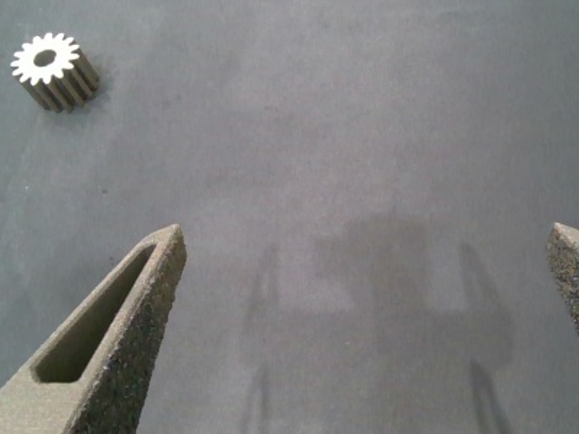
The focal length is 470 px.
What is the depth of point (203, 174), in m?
0.271
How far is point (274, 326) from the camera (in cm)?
23.4
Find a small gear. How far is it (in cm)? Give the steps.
Pixel: (52, 70)
Endpoints: (29, 92), (81, 53)
Apparent size = sqrt((81 - 29)^2 + (92 - 53)^2) = 65 px
Physical size ≈ 3.9 cm
Distance = focal length * physical size / apparent size = 470 * 3.9 / 65 = 28.2 cm
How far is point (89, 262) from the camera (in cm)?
25.4
